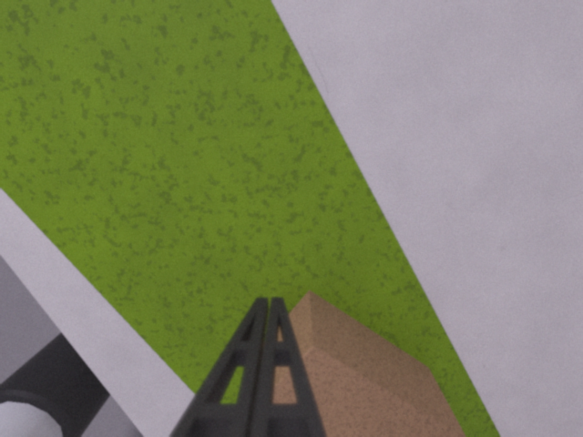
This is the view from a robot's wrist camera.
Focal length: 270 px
1. Should the hand be moved left or right to match up with the box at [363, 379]?
right
2. How far are the fingers' ends from the spot at [501, 388]? [metres] A rough figure will do.
0.27m
3. So is the spot at [176, 229] left of the fingers, or right of them?
left
4. Please tell me how far I should go up or down in the tool frame to center on the box. [metres] A rough figure will do.
down by 0.09m
5. Tell me how far into the scene the spot at [176, 229] sits, measured from the camera. [metres] A rough figure will do.
0.20m
6. How far in front of the tool tip does the box sit along the tool axis, ignoring sideways offset? [metres] A rough figure will do.
0.04m
7. Forward distance along the approach axis, fingertips to the spot at [487, 219]? [metres] A rough figure will do.
0.10m
